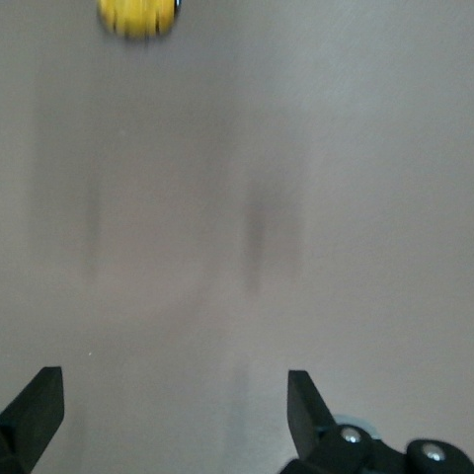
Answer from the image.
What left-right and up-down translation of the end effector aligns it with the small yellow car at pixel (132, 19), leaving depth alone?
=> Left by 31 mm, up by 181 mm
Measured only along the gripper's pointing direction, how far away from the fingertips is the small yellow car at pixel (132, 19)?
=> 83 mm
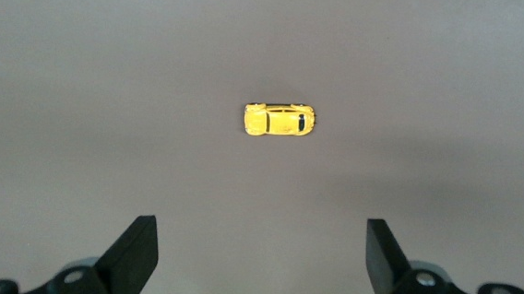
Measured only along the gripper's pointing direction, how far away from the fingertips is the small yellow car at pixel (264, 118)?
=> 362 mm
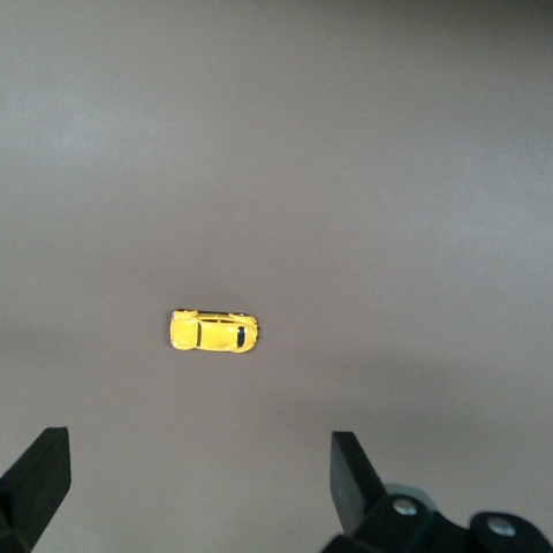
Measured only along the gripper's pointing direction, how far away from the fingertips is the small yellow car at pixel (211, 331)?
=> 356 mm
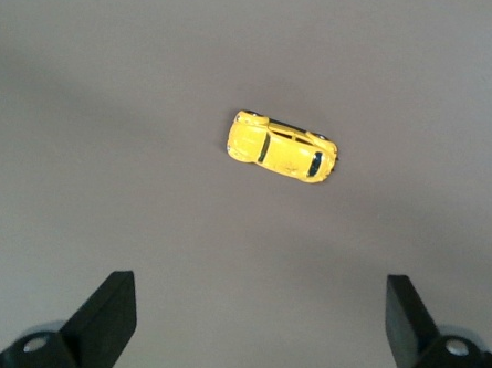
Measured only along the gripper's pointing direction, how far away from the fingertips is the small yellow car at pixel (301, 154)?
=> 230 mm
